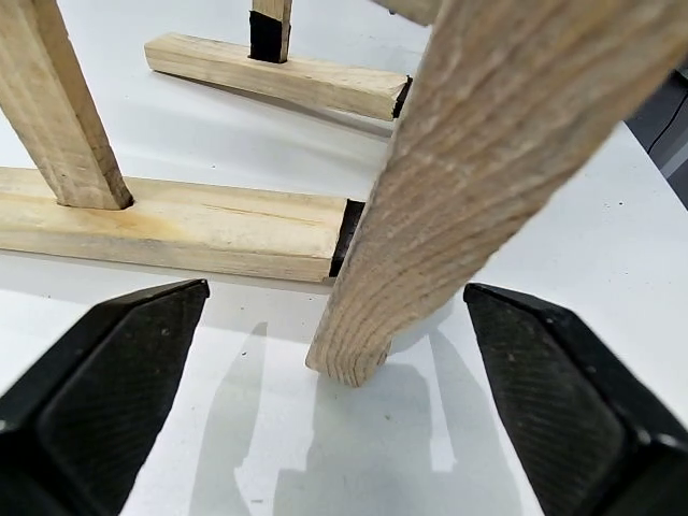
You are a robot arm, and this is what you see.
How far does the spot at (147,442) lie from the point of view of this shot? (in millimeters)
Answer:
72 mm
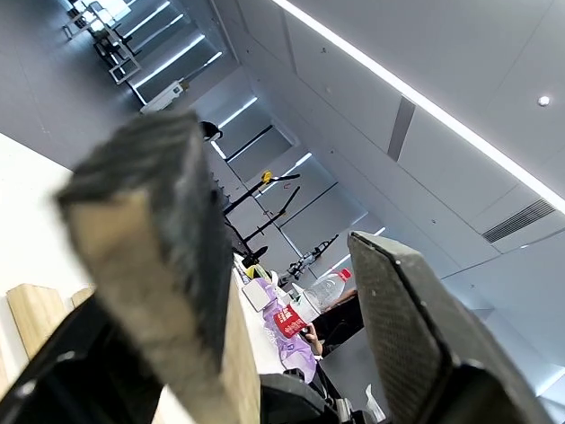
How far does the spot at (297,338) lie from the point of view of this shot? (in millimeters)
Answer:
809 mm
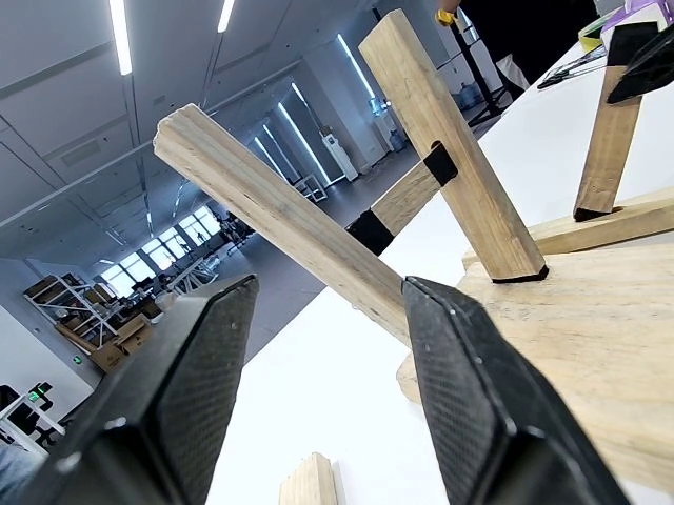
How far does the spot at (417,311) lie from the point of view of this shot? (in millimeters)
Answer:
87 mm
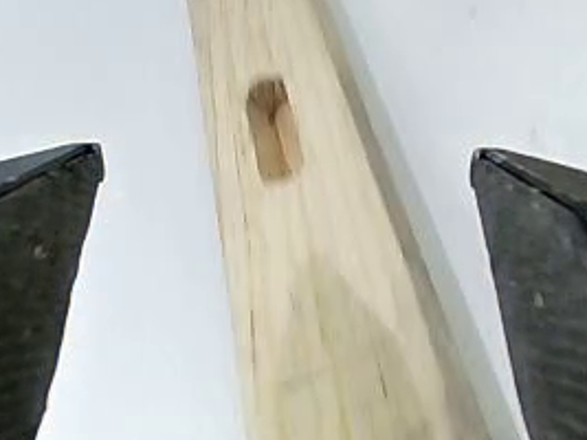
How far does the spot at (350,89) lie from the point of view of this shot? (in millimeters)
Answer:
155 mm
